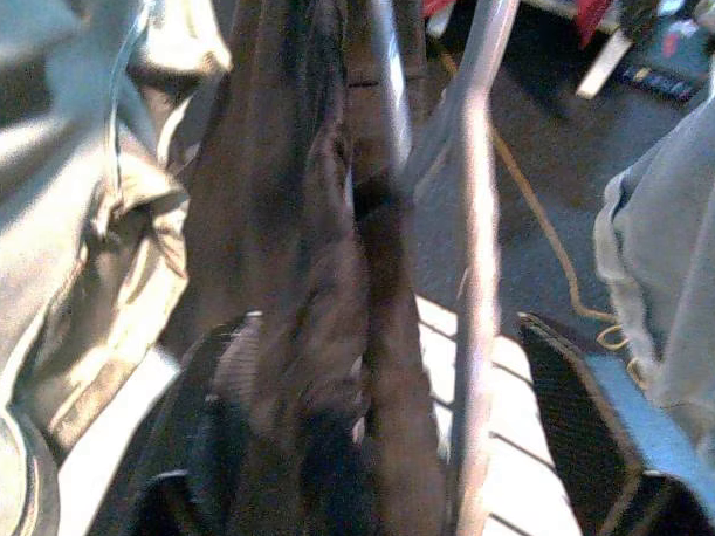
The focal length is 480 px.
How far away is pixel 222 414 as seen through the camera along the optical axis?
81mm

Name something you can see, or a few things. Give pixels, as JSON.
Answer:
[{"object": "black garment", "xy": [316, 281]}]

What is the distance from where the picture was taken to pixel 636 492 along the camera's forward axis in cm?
6.8

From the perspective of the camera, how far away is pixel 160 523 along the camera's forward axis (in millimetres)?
65

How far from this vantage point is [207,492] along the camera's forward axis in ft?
0.232

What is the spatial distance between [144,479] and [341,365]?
0.156 ft

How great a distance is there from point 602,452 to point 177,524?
0.064m

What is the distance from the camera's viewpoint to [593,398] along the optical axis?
78 mm

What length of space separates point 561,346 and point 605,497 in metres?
0.028

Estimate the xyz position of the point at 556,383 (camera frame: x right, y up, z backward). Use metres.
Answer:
(0.038, -0.022, -0.091)

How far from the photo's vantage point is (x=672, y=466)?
0.218ft

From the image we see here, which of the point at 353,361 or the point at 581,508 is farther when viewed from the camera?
the point at 353,361

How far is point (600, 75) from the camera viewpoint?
114.3cm

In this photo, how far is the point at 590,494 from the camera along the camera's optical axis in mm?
77

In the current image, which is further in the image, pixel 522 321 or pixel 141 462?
pixel 522 321

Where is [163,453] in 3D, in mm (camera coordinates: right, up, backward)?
(-28, -27, -69)
